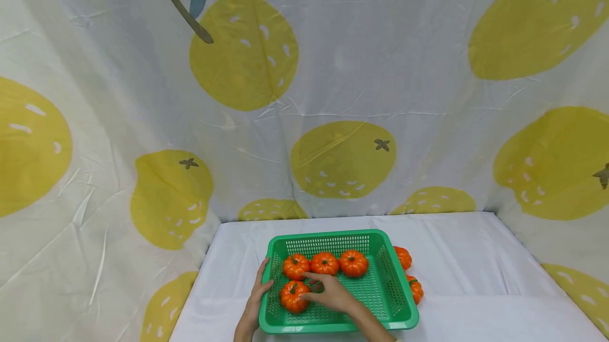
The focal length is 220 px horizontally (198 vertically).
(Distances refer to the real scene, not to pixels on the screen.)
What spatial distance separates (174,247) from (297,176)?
16.49 inches

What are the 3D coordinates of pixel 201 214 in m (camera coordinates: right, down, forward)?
(-0.336, 0.166, 0.766)

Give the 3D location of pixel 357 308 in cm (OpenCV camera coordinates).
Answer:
(11.6, 30.4, 44.1)

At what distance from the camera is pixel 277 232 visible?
794 mm

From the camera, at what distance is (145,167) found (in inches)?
21.76

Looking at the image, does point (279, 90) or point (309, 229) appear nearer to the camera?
point (279, 90)

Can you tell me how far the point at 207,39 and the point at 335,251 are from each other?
0.695 meters

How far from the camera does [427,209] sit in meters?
0.787

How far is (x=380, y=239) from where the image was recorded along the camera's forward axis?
625mm

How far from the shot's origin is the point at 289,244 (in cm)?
72.6

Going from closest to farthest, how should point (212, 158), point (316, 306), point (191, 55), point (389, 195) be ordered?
point (191, 55)
point (316, 306)
point (212, 158)
point (389, 195)

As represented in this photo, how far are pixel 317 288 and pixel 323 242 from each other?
0.550 feet

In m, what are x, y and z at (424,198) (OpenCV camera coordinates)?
(0.420, 0.103, 0.748)

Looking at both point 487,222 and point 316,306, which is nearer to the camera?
point 316,306

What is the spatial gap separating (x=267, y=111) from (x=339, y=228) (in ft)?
1.649

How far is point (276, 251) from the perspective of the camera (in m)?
0.651

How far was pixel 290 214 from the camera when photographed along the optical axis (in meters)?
0.840

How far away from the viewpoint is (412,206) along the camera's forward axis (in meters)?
0.780

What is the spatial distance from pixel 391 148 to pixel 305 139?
0.827ft

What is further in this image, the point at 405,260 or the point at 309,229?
the point at 309,229

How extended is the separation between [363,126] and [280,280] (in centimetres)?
52.9

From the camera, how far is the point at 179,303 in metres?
0.624

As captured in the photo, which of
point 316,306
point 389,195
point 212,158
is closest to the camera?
point 316,306
